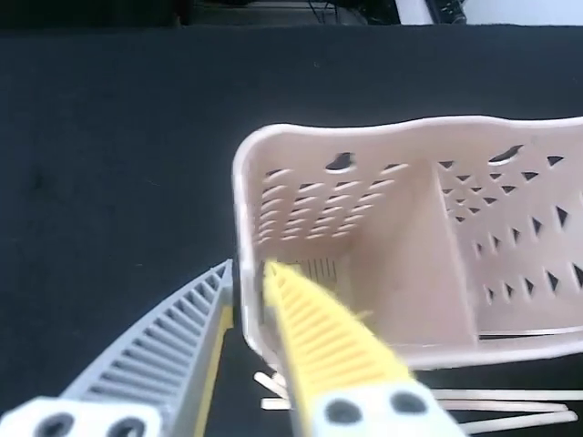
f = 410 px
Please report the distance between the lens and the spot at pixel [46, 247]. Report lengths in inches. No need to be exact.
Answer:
roughly 10 inches
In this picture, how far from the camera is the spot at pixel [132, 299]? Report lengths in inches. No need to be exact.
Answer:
roughly 10 inches
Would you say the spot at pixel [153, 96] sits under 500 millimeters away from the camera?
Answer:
yep
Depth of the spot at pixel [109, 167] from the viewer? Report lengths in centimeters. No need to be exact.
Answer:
roughly 28 centimeters
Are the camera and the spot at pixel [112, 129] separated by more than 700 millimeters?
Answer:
nope
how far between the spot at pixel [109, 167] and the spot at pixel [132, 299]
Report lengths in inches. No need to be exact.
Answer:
roughly 4 inches
